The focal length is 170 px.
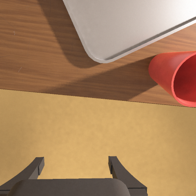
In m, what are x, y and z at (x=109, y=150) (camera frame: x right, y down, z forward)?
(0.091, 0.415, 1.340)

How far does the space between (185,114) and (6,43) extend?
1347mm

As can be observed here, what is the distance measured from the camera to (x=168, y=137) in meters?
1.374

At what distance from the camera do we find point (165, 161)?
4.792ft

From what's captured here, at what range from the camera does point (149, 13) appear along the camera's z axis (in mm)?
310

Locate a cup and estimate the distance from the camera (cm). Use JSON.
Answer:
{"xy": [189, 77], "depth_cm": 31.8}

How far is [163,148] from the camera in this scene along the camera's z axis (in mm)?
1408

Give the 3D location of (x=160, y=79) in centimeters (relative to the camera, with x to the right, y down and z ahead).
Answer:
(10.5, -3.2, 28.8)

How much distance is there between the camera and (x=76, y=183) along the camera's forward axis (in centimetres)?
8.7

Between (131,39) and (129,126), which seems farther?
(129,126)

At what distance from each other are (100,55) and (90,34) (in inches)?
1.66

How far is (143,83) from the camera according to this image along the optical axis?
1.176 ft

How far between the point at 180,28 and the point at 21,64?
0.990ft

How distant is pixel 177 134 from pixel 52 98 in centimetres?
101.8

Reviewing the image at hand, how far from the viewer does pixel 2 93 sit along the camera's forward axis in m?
1.067

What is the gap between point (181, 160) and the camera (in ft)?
4.852
